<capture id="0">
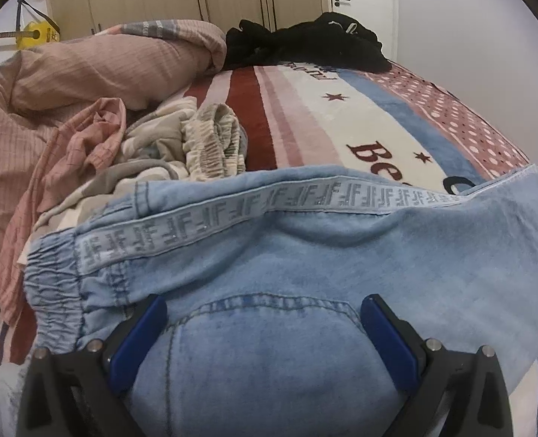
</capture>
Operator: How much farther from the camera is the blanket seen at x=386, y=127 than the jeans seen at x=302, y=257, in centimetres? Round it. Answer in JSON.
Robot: {"value_cm": 17}
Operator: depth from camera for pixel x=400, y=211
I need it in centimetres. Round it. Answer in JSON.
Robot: {"value_cm": 14}
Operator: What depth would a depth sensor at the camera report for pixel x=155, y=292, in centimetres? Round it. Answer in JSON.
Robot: {"value_cm": 11}
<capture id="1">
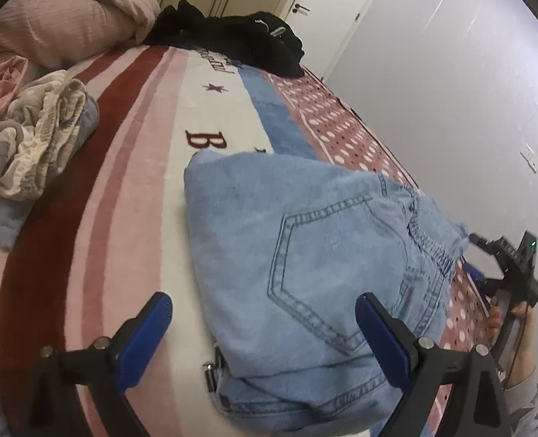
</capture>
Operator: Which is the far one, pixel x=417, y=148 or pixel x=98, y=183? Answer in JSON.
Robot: {"value": "pixel x=417, y=148"}
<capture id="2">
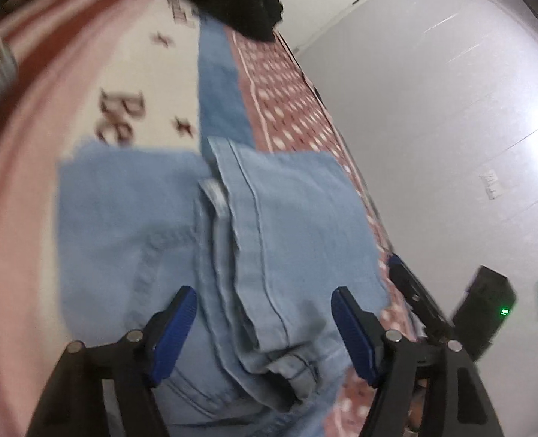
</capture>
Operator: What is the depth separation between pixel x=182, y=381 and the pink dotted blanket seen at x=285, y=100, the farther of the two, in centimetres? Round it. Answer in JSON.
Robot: {"value_cm": 33}
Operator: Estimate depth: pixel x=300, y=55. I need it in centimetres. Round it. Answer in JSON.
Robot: {"value_cm": 219}
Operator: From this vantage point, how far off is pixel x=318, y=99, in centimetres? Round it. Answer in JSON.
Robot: {"value_cm": 59}
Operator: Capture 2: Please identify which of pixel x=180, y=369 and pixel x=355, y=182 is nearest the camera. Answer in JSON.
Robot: {"value": "pixel x=180, y=369"}
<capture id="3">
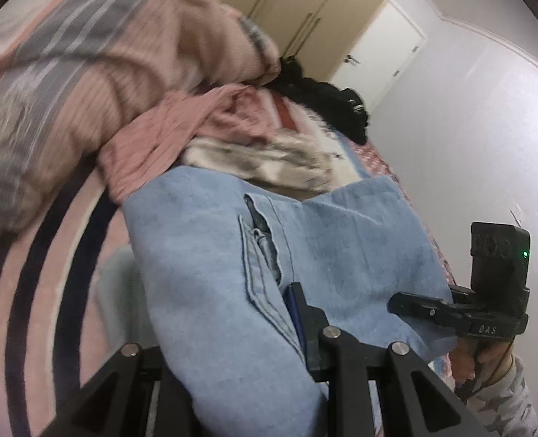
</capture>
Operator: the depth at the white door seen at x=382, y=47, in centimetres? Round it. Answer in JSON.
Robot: {"value_cm": 194}
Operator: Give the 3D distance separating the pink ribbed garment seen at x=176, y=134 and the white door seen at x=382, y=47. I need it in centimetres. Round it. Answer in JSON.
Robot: {"value_cm": 294}
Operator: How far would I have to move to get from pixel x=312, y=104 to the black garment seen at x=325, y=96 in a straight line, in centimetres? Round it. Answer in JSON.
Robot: {"value_cm": 8}
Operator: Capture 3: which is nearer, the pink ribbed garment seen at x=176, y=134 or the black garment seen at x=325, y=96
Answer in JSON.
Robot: {"value": "pink ribbed garment"}
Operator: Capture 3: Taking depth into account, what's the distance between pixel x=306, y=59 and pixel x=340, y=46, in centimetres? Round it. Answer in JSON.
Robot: {"value_cm": 35}
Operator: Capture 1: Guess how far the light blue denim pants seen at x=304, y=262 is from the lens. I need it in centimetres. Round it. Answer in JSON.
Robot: {"value_cm": 15}
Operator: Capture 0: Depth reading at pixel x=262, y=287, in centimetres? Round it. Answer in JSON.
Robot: {"value_cm": 12}
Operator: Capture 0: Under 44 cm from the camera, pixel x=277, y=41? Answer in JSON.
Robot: {"value": false}
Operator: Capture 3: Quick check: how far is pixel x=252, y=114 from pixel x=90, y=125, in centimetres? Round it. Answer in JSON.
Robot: {"value_cm": 28}
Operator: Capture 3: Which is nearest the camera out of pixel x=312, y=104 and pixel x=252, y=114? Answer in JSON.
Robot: {"value": "pixel x=252, y=114"}
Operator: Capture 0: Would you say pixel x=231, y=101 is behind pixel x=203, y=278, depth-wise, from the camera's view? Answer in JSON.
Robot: {"value": true}
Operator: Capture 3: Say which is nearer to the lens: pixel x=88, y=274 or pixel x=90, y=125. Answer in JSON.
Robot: {"value": "pixel x=88, y=274"}
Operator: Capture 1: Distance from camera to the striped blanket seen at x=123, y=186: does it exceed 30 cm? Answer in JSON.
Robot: {"value": false}
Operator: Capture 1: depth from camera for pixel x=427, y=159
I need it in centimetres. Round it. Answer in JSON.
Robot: {"value_cm": 143}
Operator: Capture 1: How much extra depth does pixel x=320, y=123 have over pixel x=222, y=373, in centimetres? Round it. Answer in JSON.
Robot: {"value_cm": 35}
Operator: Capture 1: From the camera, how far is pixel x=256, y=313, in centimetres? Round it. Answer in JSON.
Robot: {"value_cm": 12}
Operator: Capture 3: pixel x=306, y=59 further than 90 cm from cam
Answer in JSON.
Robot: {"value": true}
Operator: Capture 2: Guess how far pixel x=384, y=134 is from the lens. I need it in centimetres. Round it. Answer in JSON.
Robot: {"value_cm": 155}
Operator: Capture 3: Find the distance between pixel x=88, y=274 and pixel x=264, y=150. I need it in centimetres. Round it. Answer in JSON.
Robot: {"value_cm": 33}
